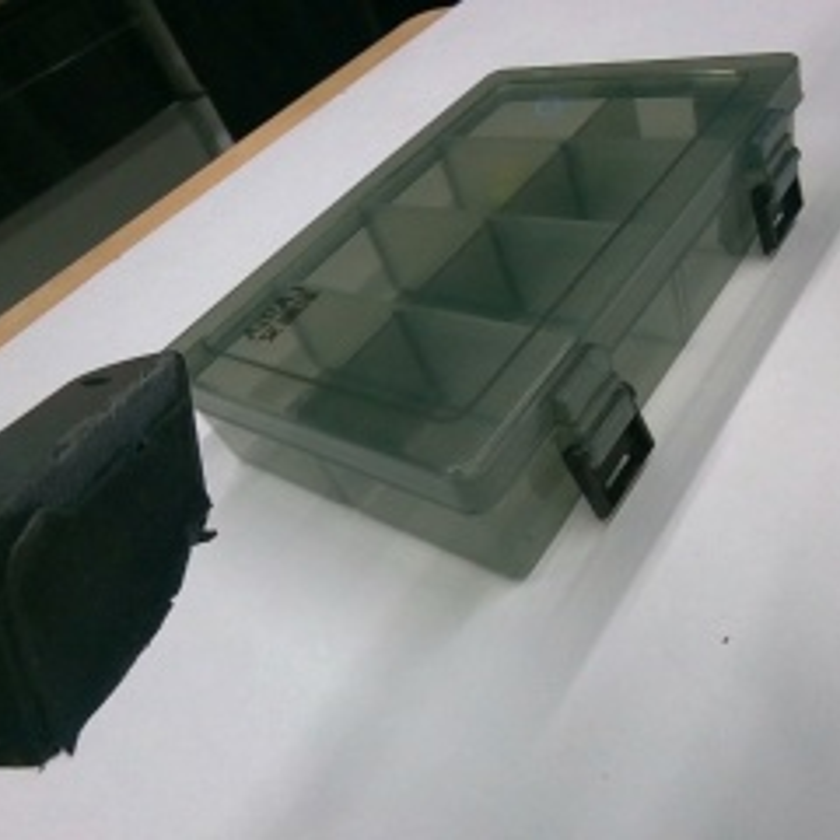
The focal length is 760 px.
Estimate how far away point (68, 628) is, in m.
0.069
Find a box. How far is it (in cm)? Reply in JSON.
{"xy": [502, 278], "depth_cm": 25.5}
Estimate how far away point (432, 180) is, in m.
0.304
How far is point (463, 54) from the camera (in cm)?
50.8
